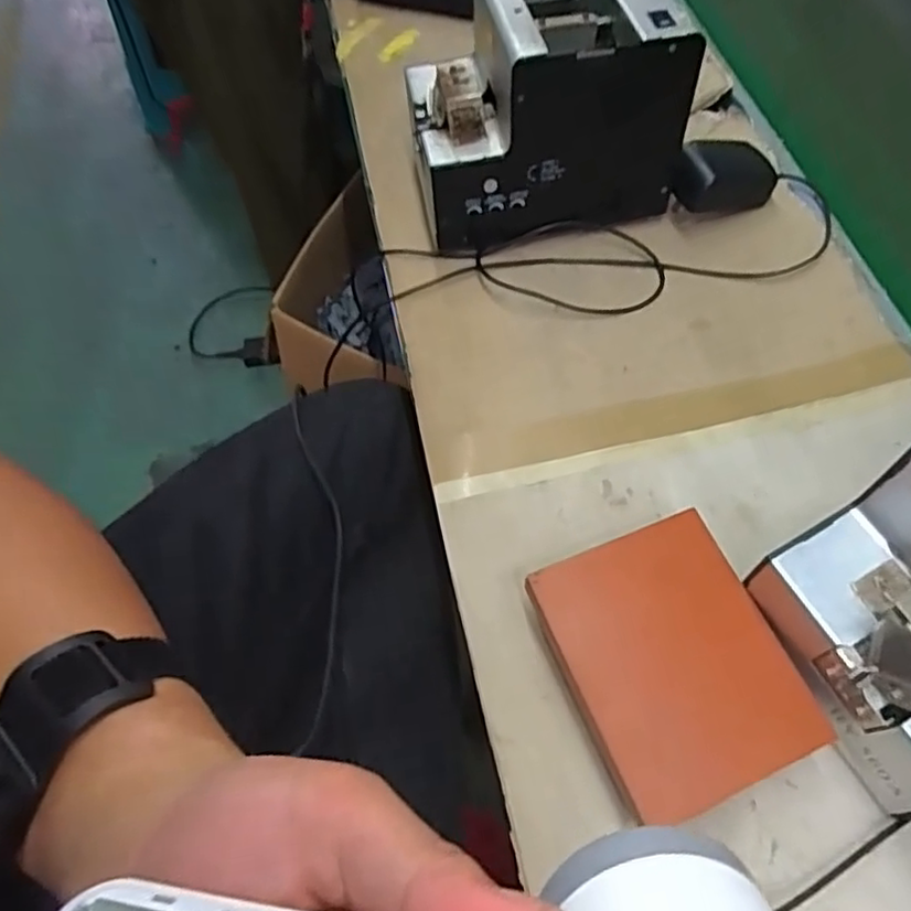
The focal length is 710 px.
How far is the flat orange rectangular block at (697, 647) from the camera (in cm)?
36.6
